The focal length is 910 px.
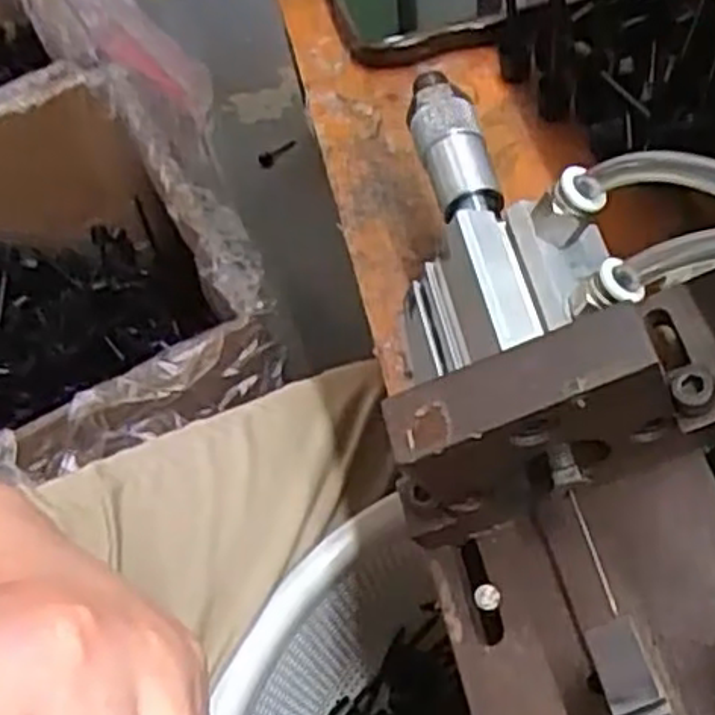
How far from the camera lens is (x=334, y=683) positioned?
54.0 cm

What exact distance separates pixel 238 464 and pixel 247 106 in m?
0.97

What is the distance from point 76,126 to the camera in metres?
0.85

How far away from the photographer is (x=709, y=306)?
286mm

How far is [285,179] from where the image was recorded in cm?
135.7

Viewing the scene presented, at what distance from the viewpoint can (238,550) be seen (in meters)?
0.50

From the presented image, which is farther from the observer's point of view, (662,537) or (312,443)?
(312,443)

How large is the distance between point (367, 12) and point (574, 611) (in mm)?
398

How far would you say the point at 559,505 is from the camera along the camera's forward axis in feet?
0.91

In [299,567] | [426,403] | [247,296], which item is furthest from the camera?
[247,296]

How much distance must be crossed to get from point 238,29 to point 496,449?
119.9 cm

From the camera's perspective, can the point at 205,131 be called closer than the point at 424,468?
No

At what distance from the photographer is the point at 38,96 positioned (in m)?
0.82

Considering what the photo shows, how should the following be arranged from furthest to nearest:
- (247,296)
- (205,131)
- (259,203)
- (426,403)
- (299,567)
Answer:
(259,203)
(205,131)
(247,296)
(299,567)
(426,403)

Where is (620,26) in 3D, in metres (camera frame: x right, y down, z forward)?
(0.118, -0.150, 0.400)

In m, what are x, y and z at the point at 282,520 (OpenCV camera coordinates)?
(-0.039, 0.088, 0.504)

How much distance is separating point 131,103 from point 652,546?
2.194ft

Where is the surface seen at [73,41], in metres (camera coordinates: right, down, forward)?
(-0.244, -0.278, 0.855)

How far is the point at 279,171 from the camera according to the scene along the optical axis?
1371 millimetres

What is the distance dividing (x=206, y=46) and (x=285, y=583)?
106.5cm

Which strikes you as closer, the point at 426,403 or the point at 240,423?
the point at 426,403

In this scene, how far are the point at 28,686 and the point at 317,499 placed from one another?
330 mm

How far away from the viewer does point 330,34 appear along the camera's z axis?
1.432 ft
